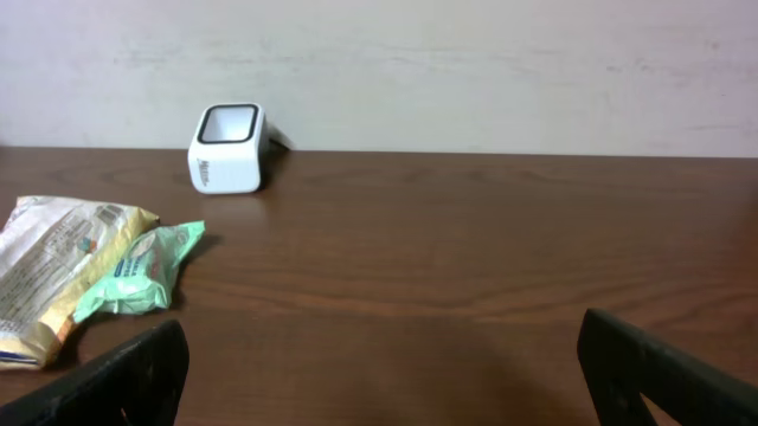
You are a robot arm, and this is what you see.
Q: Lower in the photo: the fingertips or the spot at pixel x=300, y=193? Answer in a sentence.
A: In the photo, the fingertips appear lower than the spot at pixel x=300, y=193.
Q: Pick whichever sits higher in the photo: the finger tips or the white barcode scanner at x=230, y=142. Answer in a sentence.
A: The white barcode scanner at x=230, y=142 is higher in the photo.
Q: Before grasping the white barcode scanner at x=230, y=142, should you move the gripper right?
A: No
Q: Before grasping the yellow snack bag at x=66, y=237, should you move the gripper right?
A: No
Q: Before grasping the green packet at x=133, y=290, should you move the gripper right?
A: No
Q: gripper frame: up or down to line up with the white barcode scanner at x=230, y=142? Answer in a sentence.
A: In the tool frame, the vertical direction toward the white barcode scanner at x=230, y=142 is down.
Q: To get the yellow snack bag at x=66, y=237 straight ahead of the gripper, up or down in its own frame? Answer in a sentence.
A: For pointing at the yellow snack bag at x=66, y=237, the required vertical shift in gripper coordinates is down.
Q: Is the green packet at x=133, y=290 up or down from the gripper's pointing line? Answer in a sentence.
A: In the end effector's frame, the vertical direction toward the green packet at x=133, y=290 is down.
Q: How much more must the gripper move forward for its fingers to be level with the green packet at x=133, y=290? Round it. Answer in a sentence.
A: The green packet at x=133, y=290 lies ahead of the gripper tips, along the gripper axis, by 18 cm.
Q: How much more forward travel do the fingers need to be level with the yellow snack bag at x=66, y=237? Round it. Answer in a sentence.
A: Depth-wise, along the approach, the yellow snack bag at x=66, y=237 lies in front of the fingers by 22 cm.
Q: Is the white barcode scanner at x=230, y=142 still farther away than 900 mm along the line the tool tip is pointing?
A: No
